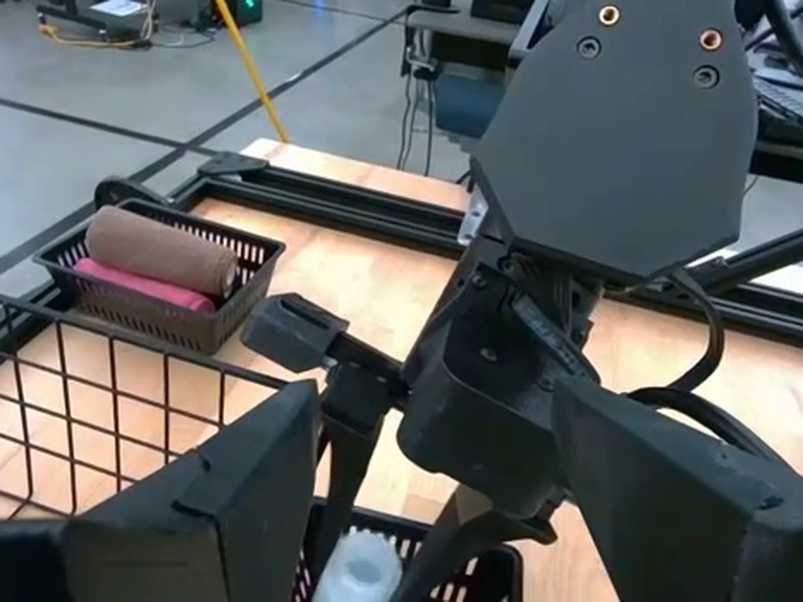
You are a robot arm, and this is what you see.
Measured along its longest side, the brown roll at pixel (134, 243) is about 11 centimetres.
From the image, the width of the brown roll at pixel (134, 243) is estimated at 4 centimetres.
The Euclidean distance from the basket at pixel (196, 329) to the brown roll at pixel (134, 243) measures 8 centimetres.
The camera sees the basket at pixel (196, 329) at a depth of 40 centimetres.
